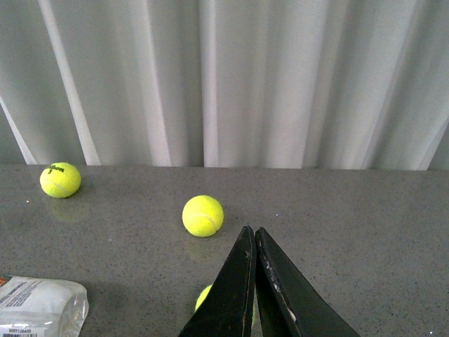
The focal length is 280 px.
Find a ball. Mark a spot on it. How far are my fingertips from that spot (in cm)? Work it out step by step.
Where the fingertips would meet: pixel (246, 234), depth: about 10.0 cm
Ball: pixel (59, 178), depth: about 51.9 cm
Forward = object depth - fingertip depth = 51.9 - 10.0 = 41.9 cm
Right of the fingertips: about -31.7 cm
Down from the fingertips: about -1.0 cm
Total distance = sqrt(forward^2 + right^2 + down^2) = sqrt(41.9^2 + (-31.7)^2 + (-1.0)^2) = 52.5 cm
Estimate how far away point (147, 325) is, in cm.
33.8
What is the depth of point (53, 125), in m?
0.640
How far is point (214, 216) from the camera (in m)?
0.441
